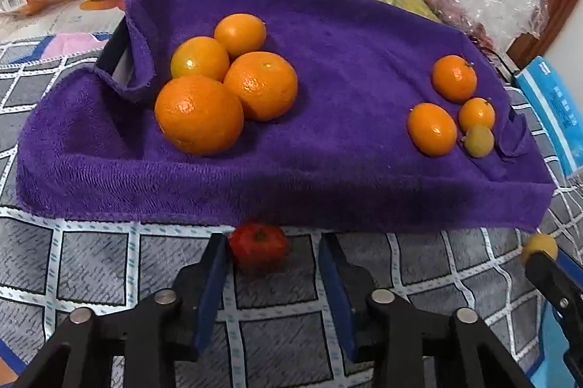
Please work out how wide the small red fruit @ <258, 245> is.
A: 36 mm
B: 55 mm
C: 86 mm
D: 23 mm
D
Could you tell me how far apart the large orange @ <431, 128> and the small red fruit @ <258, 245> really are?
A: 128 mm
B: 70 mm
A
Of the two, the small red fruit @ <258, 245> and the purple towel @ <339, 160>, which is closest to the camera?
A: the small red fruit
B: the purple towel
A
